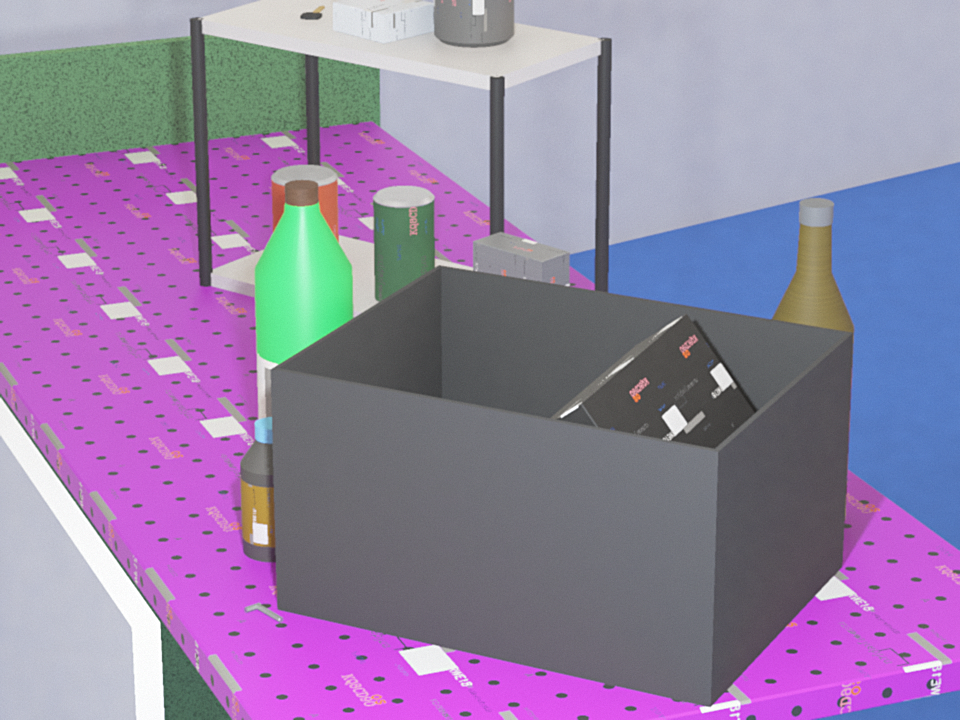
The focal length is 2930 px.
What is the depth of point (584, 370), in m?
2.630
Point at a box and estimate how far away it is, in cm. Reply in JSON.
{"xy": [383, 19], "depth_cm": 307.2}
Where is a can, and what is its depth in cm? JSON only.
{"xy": [402, 237], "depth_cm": 313.6}
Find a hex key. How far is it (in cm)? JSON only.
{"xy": [263, 611], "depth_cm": 248.9}
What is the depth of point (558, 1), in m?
6.007
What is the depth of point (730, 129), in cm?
639.4
